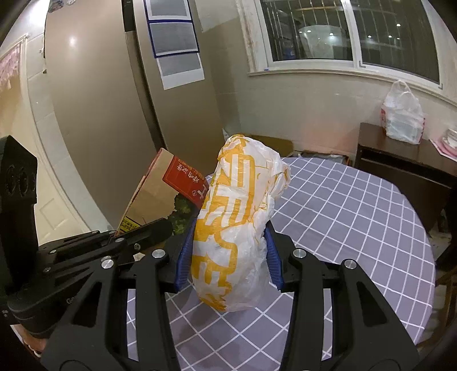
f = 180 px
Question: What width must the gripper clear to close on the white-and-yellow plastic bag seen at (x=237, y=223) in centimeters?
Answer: 4.3 centimetres

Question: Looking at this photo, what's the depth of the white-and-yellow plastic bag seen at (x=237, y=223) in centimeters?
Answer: 9.9 centimetres

